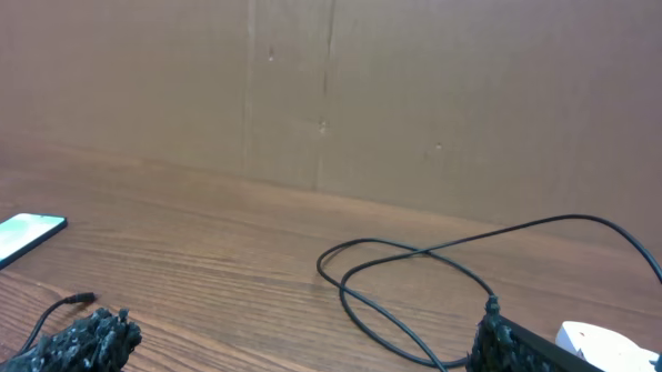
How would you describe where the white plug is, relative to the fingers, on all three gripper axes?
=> 26.0 cm to the right, 18.1 cm down, 16.8 cm forward
